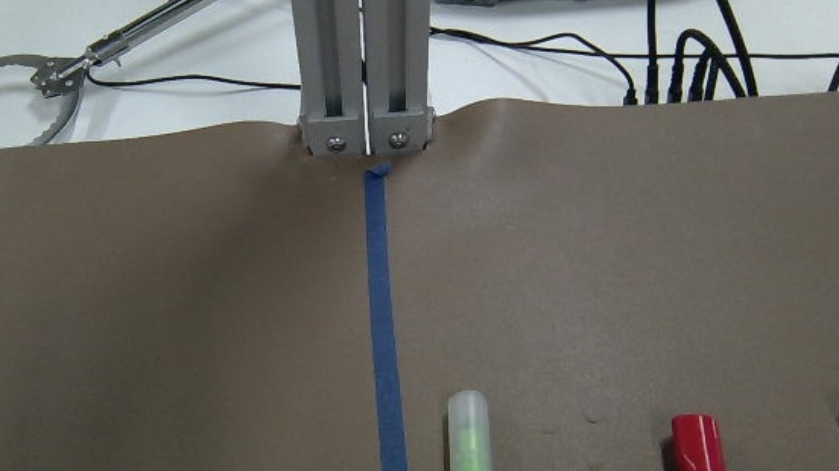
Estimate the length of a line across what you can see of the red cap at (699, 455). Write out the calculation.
True size ≈ 1.6 cm
Endpoints: (677, 460), (721, 451)
Apparent size = √((721 - 677)² + (460 - 451)²) = 45 px
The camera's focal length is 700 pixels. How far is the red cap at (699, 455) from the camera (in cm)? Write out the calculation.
Distance from the camera = focal length · true size / apparent size = 700 · 1.6 / 45 = 24.9 cm
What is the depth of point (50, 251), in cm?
35.0
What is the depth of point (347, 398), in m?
0.289
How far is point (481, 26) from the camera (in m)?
0.639
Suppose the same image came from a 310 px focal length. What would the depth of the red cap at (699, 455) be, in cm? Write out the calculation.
Distance from the camera = focal length · true size / apparent size = 310 · 1.6 / 45 = 11.0 cm
